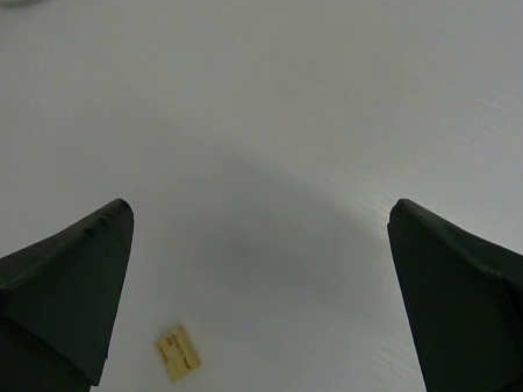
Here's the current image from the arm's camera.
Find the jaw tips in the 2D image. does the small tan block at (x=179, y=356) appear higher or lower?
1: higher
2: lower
2
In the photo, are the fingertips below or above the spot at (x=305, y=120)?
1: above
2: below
2
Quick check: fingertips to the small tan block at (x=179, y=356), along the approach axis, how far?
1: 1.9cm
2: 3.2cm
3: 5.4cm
1
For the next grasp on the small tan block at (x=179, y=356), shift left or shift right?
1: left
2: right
1
